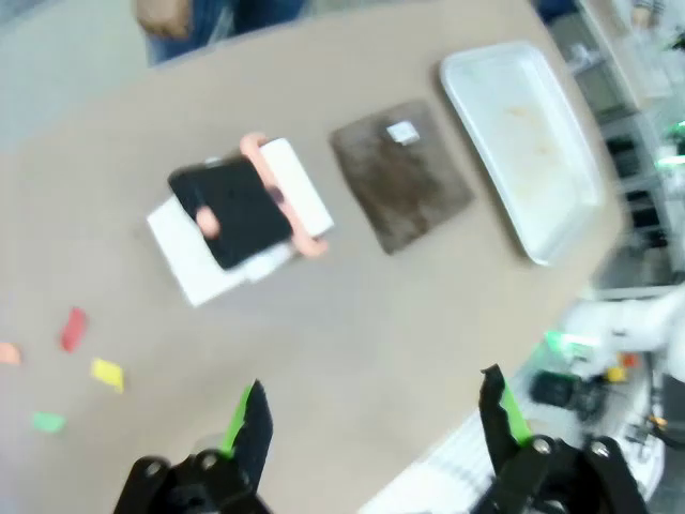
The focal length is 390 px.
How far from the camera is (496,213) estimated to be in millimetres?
556

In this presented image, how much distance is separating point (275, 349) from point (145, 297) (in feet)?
0.482

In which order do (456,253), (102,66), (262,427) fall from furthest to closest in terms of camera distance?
(102,66) → (456,253) → (262,427)

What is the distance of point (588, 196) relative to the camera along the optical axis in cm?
66.5

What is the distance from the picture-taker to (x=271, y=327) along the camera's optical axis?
1.325ft

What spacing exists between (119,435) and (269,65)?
44.8cm

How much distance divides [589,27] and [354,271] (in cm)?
167.2

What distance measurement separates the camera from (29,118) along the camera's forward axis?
3.177ft

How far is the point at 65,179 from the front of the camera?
324 millimetres

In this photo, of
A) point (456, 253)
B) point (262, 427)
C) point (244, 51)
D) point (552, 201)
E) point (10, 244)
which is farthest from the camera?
point (552, 201)

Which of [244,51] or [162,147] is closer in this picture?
[162,147]

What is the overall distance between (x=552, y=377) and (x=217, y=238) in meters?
0.782

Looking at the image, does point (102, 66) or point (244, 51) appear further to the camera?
point (102, 66)

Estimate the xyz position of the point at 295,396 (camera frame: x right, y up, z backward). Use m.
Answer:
(-0.051, -0.147, -0.407)

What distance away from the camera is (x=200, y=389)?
36.5 centimetres

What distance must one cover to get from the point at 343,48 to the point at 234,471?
51.5 cm

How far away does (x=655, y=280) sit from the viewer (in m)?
1.978

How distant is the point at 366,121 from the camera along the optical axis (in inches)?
18.02

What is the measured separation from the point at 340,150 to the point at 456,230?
19.6 centimetres

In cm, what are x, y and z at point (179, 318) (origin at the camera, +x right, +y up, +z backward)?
(-16.3, -5.6, -36.4)

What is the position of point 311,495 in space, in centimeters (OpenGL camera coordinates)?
(-3.6, -27.3, -40.1)

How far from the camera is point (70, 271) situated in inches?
12.60

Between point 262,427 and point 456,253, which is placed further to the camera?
point 456,253
